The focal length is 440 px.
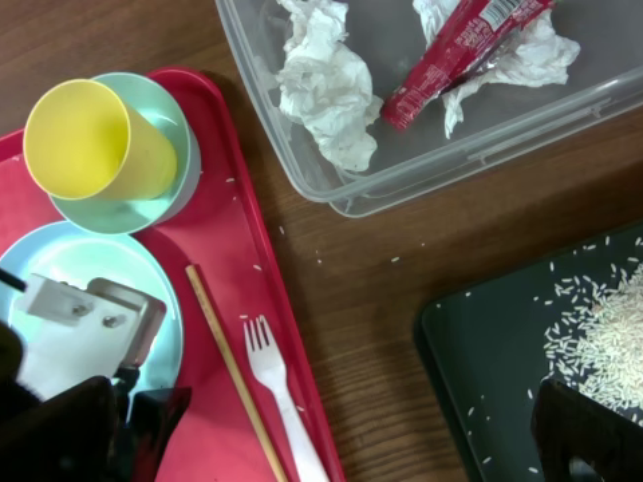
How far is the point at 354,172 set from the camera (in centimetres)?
31.8

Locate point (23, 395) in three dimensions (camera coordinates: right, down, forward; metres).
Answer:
(-0.116, 0.060, 0.168)

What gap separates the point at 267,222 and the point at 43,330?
16.5cm

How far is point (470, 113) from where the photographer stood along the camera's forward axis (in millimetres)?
314

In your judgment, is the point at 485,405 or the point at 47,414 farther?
the point at 485,405

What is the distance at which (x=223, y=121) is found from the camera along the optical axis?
0.34 metres

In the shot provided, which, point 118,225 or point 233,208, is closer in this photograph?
point 118,225

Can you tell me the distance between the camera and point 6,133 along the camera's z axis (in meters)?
0.38

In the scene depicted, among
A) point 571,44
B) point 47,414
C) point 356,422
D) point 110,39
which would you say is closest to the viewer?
point 47,414

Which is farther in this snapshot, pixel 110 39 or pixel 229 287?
pixel 110 39

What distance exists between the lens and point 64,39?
1.232 ft

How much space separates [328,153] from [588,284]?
0.668ft

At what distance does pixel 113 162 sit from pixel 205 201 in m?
0.07

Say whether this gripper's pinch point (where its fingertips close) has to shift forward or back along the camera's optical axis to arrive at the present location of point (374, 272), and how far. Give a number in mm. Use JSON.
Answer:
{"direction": "forward", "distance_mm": 232}

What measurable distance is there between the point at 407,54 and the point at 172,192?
20.6 centimetres

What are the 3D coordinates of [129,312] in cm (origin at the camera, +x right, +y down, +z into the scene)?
(-10.3, 3.8, 23.3)

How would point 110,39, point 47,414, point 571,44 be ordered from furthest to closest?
point 110,39 > point 571,44 > point 47,414

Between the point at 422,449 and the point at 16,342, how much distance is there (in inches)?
10.59

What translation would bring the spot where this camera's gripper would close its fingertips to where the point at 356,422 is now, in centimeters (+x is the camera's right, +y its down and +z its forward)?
(2.6, 10.2, 23.1)

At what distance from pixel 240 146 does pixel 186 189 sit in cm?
5.8

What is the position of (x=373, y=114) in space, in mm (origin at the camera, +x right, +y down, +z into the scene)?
(37, -90, 307)

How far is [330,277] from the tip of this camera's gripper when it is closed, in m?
0.24

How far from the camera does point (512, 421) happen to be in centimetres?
30.7

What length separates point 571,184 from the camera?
12.11 inches

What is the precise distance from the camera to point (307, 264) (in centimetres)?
33.5

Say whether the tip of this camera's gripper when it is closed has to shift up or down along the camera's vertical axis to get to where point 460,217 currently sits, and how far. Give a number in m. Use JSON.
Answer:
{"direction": "up", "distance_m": 0.052}

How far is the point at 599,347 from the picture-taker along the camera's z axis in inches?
11.73
